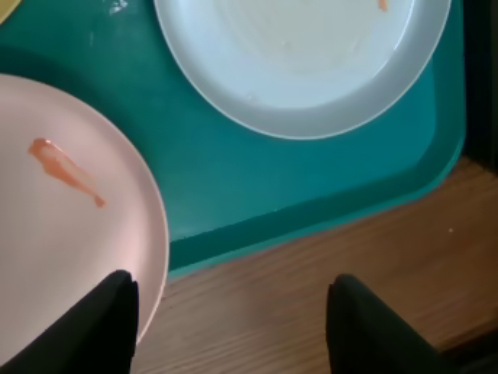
Input: What's the sideways correction so the jaws line up with the white plate @ <297, 55> in centimeters?
Output: Just about 4 cm to the right.
Input: How far does the arm still need to advance before the fingertips are even with the white plate @ <297, 55> in centimeters?
Output: 21 cm in the pointing direction.
Input: Which way is the tray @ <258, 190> from the gripper, left or right?
Output: I'd say right.
Input: How far should I advance the hand so its fingertips are level with the tray in centimeters?
Output: I'd say 18 cm.
